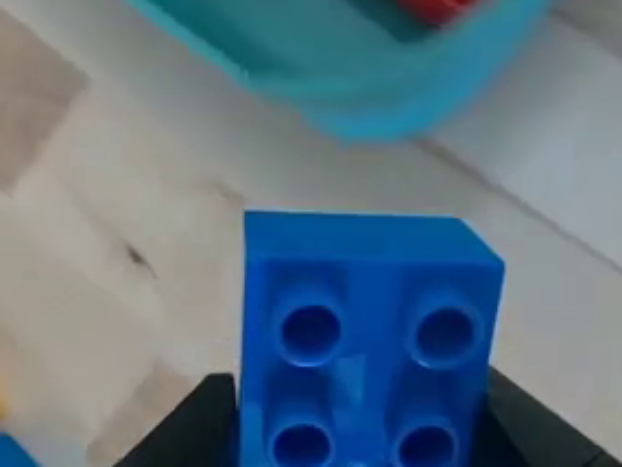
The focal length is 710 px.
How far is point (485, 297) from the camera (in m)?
0.09
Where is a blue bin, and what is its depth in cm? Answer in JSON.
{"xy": [300, 29], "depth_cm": 19.8}
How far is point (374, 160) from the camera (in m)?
0.19
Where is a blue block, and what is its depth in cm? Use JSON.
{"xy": [372, 289], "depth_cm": 8.9}
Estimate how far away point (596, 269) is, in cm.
17.7
